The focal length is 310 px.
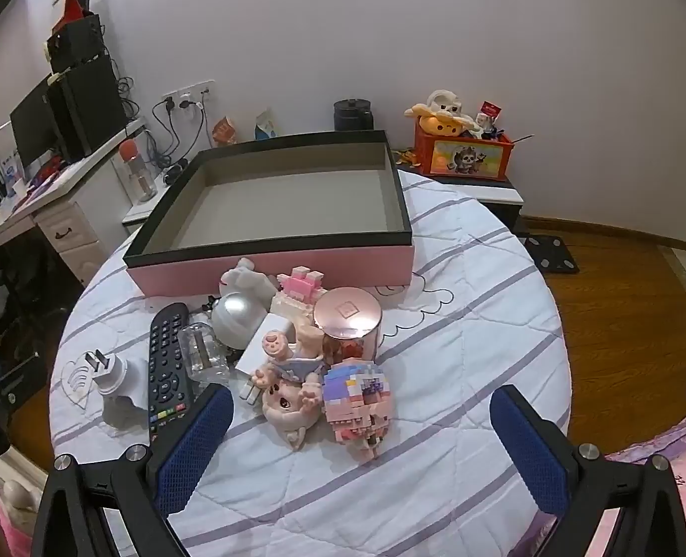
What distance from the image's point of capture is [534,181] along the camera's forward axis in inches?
47.47

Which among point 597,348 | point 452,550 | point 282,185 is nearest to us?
point 452,550

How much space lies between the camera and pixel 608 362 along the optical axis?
0.857m

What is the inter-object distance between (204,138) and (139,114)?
0.361 metres

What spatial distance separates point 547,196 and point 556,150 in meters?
0.266

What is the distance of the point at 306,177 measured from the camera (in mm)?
417

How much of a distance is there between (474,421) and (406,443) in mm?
52

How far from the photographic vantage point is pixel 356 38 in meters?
0.840

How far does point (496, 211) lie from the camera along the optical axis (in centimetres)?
95.4

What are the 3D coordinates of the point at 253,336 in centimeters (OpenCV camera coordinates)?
(-6.6, 4.1, 21.5)

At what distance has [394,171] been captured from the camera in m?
0.322

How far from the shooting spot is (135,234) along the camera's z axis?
0.382 m

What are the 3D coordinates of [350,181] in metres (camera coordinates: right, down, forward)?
(0.009, -0.131, 0.399)

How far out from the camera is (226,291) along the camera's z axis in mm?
237

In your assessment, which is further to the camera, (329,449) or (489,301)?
(489,301)

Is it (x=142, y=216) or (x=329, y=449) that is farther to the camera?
(x=142, y=216)

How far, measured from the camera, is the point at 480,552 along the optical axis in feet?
0.391

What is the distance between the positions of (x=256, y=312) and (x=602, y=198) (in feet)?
6.016

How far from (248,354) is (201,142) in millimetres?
1247

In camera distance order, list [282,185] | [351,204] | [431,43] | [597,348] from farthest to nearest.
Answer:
[597,348] > [431,43] > [282,185] > [351,204]

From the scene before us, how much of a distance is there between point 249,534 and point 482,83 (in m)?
1.340

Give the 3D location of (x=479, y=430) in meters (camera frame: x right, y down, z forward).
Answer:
(0.094, 0.104, 0.178)
